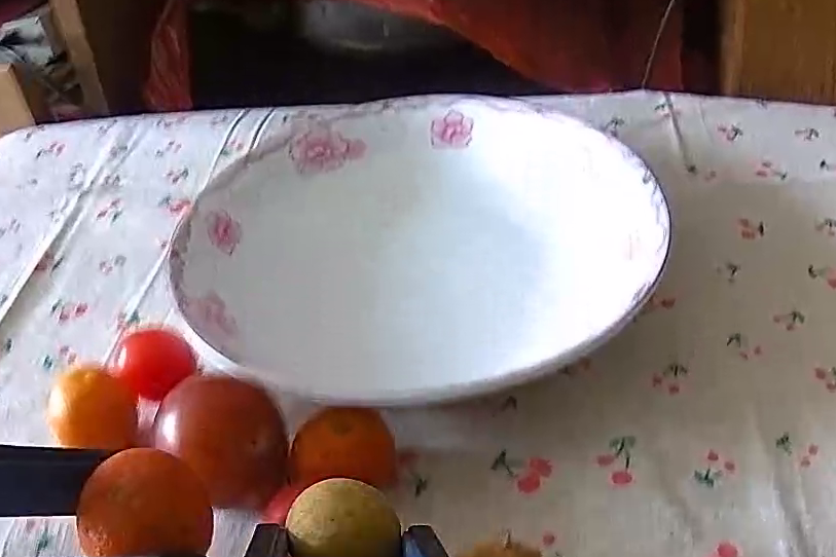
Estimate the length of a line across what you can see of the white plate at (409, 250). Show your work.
Physical size ≈ 17.4 cm
Opposite edges: (170, 266), (668, 236)
Size in the image = √((668 - 170)² + (266 - 236)²) = 499 px
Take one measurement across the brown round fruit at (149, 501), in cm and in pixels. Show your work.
Physical size ≈ 3.2 cm
Opposite edges: (77, 504), (208, 500)
Size in the image = √((208 - 77)² + (504 - 500)²) = 131 px
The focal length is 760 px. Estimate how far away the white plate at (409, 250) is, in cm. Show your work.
Distance from the camera = focal length × physical size / size in the image = 760 × 17.4 / 499 = 26.5 cm
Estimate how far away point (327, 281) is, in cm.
28.9
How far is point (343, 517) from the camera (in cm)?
13.2
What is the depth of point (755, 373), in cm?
22.6
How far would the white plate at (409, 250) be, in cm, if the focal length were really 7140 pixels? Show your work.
Distance from the camera = focal length × physical size / size in the image = 7140 × 17.4 / 499 = 249.0 cm
